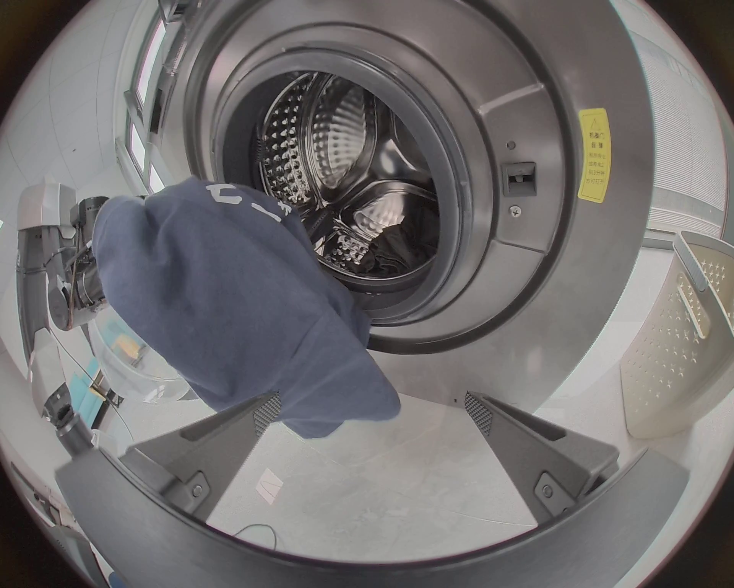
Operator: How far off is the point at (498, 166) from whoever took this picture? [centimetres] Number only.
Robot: 9.5
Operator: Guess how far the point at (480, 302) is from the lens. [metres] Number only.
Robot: 0.174
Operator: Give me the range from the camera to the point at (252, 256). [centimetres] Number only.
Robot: 13.1
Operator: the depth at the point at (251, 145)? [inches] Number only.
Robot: 8.2
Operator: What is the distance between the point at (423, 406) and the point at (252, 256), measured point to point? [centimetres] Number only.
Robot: 48.0
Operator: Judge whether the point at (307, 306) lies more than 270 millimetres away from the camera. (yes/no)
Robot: No.
